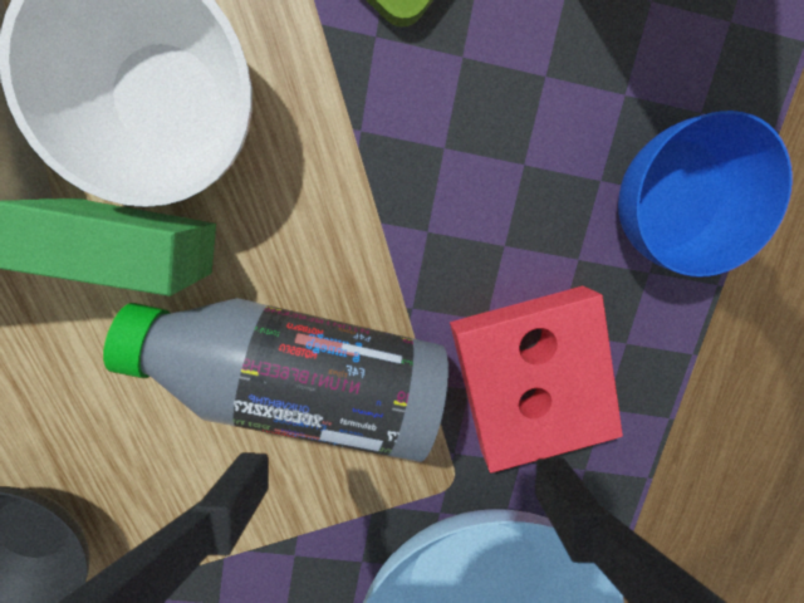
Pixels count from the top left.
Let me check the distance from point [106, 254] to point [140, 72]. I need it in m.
0.081 meters

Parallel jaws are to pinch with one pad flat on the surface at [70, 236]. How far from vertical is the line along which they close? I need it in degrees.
0 degrees

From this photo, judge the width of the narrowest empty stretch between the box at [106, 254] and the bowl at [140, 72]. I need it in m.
0.006 meters

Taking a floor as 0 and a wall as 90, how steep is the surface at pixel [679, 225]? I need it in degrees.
0 degrees

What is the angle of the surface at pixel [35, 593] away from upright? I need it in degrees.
47 degrees

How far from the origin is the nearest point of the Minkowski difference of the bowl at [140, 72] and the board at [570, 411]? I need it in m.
0.118 meters

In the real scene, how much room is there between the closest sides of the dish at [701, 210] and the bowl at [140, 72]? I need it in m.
0.157 meters

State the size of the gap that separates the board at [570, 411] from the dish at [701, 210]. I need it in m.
0.025 meters

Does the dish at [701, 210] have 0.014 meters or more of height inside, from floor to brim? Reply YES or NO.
YES

